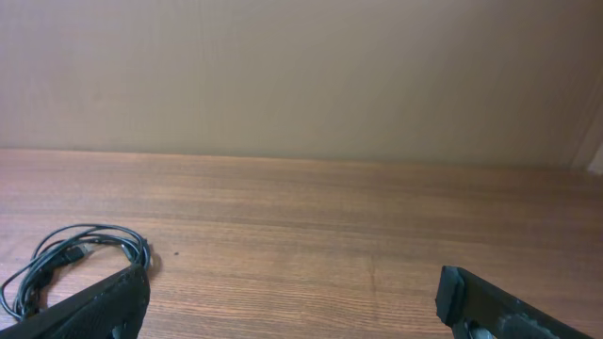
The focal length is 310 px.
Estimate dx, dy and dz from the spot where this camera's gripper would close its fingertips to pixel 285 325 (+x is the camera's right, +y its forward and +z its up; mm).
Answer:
(-13, 194, -114)

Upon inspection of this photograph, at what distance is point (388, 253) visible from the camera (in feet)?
1.249

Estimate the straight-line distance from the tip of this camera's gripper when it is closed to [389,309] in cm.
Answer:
25.4

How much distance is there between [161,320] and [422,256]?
0.300 m

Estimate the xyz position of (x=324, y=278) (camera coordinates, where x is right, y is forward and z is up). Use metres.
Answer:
(0.029, 0.342, -0.123)

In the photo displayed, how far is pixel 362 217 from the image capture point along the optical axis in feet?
1.477

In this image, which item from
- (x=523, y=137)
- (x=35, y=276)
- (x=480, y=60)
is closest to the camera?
(x=35, y=276)

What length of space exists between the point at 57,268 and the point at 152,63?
1.295 feet

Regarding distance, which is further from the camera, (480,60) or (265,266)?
(480,60)

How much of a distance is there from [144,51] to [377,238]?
21.01 inches

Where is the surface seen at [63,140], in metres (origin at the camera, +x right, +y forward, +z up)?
(-0.518, 0.667, 0.062)

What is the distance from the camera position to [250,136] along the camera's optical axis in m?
0.638

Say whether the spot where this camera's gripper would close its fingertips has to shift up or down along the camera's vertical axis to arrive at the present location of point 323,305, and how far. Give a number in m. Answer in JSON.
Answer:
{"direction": "down", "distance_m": 0.104}

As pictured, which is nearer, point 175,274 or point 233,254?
point 175,274

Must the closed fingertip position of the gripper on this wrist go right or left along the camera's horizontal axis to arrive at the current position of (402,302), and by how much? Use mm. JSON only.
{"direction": "right", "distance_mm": 108}

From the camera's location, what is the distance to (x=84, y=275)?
0.341 meters

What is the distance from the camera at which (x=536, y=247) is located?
39.3 cm

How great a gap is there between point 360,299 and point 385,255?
8.0cm

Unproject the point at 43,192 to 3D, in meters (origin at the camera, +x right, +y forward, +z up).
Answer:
(-0.426, 0.505, -0.040)

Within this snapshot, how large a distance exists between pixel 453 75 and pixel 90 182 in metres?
0.682

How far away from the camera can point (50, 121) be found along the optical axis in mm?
649

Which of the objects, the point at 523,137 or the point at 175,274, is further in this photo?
the point at 523,137

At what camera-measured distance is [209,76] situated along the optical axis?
588mm

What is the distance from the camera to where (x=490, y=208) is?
1.561ft

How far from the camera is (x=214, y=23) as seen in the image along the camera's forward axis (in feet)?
1.787

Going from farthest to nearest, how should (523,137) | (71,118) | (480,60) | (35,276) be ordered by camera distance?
(71,118) → (523,137) → (480,60) → (35,276)

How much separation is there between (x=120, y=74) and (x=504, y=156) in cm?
79.0
